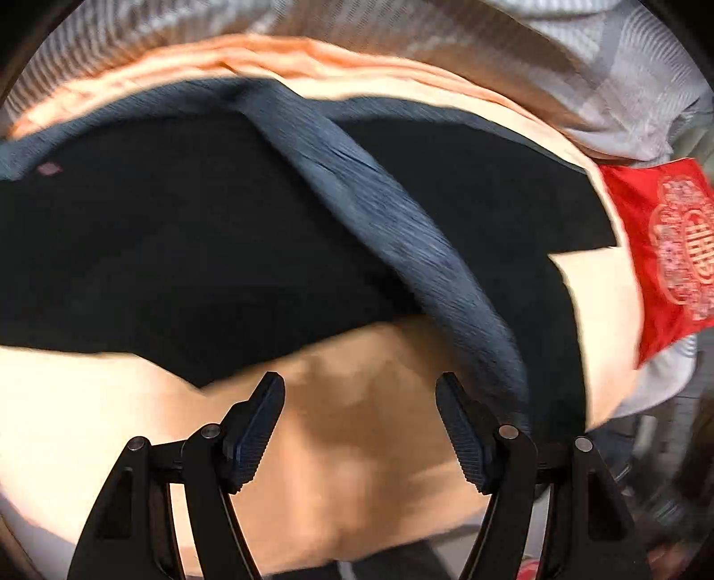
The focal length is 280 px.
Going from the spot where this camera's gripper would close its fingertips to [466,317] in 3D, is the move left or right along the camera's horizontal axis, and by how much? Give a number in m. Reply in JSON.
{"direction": "right", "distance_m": 0.059}

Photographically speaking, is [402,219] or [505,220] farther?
[505,220]

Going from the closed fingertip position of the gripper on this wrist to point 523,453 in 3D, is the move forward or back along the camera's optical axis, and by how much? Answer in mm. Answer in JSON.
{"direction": "back", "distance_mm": 71}

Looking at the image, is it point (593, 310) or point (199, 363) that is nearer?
point (199, 363)

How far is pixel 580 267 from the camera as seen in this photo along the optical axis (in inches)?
9.56

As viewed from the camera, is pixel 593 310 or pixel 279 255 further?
pixel 593 310

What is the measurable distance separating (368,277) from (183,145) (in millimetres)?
171

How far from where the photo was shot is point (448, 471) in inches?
6.96

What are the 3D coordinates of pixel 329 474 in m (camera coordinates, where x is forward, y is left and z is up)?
(0.150, 0.018, -0.108)

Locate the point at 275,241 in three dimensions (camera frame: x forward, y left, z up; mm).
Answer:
(164, 52, 39)

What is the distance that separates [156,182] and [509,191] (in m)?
0.30

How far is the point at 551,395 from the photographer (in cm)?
20.4

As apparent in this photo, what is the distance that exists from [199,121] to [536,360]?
348 millimetres

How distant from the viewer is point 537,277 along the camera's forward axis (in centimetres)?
21.8

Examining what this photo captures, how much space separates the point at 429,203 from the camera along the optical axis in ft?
0.65

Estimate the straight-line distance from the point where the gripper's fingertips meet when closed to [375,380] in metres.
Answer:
0.04

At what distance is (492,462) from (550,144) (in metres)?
0.42

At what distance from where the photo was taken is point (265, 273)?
161mm

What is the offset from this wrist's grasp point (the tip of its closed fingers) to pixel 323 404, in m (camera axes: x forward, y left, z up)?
(0.025, 0.020, -0.025)

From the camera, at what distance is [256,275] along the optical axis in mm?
159

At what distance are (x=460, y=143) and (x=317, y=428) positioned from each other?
0.865 feet

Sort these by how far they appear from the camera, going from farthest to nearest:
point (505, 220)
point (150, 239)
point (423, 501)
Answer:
point (505, 220) > point (423, 501) > point (150, 239)

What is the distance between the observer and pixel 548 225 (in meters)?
0.23

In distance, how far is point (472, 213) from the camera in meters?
0.21

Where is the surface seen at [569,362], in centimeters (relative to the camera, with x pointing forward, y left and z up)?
(21.6, -21.6, -6.0)

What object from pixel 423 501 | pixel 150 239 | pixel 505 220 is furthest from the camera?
pixel 505 220

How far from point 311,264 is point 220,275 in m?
0.06
